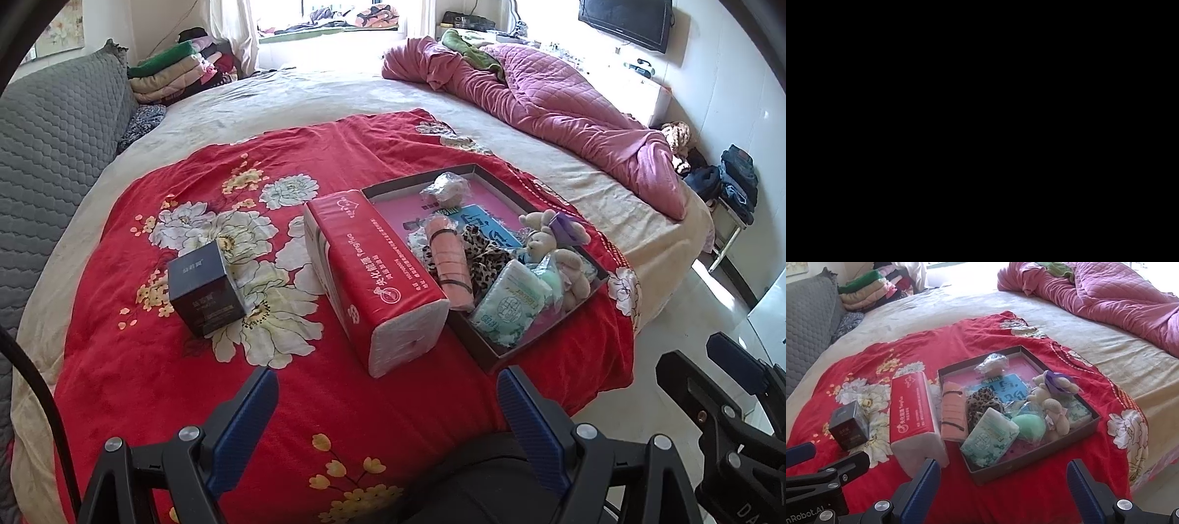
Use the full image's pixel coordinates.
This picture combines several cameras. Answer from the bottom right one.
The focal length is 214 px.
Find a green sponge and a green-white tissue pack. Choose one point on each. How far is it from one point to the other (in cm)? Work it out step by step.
Green sponge: at (1027, 426), depth: about 31.7 cm
Green-white tissue pack: at (991, 438), depth: about 28.9 cm
Gap in the image plane: about 5.4 cm
Depth gap = 31.7 - 28.9 = 2.8 cm
Straight-line distance = sqrt(gap in the image plane^2 + depth gap^2) = sqrt(5.4^2 + 2.8^2) = 6.1 cm
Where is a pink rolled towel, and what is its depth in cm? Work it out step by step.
Location: (952, 413)
Edges: (941, 411), (967, 411)
Apparent span = 967 - 941 = 26 px
Real span: about 4.0 cm
Depth = focal length * real span / apparent span = 214 * 4.0 / 26 = 32.9 cm
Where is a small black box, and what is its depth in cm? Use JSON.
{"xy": [849, 425], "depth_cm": 35.8}
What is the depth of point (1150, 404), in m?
0.38
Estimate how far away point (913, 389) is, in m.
0.35
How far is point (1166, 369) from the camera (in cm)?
46.5
